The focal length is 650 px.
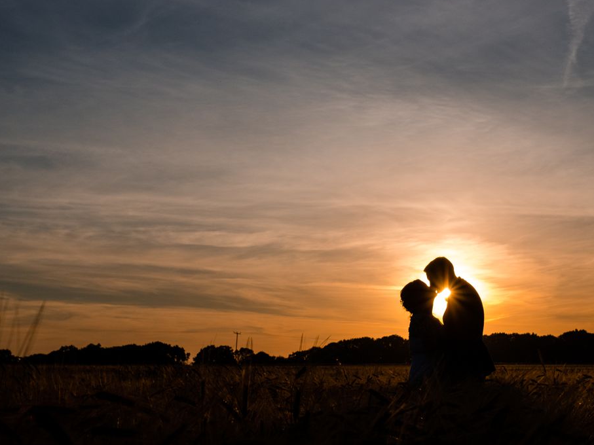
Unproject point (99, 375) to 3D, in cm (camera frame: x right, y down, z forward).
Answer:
(-312, 242, 1053)

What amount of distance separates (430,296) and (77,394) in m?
5.43

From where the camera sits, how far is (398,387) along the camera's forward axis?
237 inches

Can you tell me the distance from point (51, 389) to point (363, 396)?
2.94m

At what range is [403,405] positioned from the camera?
4.38 m

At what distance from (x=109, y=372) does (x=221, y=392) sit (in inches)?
302

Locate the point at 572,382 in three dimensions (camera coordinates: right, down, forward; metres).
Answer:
(3.88, 2.26, 9.01)

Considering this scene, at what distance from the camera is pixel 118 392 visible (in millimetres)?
6124

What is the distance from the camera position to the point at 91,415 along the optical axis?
447 cm

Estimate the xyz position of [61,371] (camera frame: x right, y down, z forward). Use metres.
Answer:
(-3.42, 2.17, 9.70)

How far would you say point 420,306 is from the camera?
32.1 feet

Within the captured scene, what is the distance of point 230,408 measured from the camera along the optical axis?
4.59 meters

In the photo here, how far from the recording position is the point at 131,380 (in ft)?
34.3

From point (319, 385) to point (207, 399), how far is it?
2.30 meters

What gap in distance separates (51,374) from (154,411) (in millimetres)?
3731

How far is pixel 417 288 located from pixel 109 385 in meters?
4.56

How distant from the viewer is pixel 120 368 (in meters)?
17.0

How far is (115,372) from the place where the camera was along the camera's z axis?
1256 centimetres
